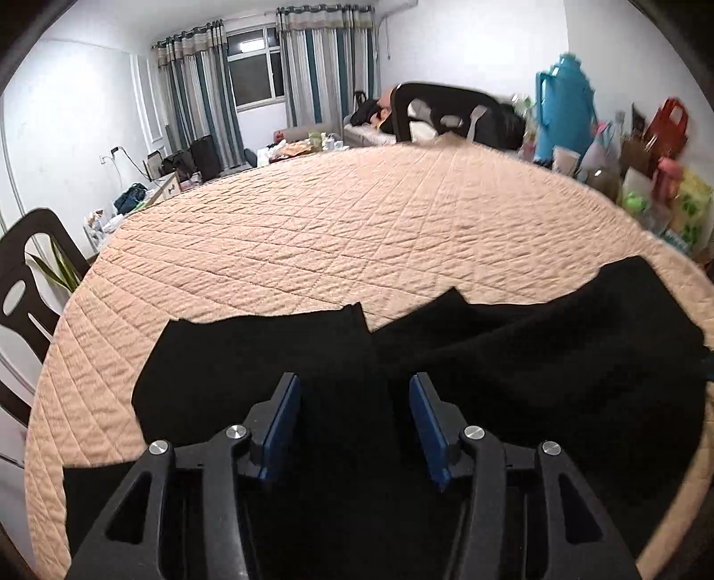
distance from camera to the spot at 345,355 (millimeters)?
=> Roughly 156 mm.
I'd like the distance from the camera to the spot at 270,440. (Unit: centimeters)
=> The camera is 7.3 cm from the spot at 270,440.
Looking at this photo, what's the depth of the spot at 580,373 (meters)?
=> The depth is 0.118 m.
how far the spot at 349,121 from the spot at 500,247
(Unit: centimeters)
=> Around 359.9 cm, point to point.
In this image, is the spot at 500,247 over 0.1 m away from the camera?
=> Yep
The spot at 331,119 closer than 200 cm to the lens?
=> Nope
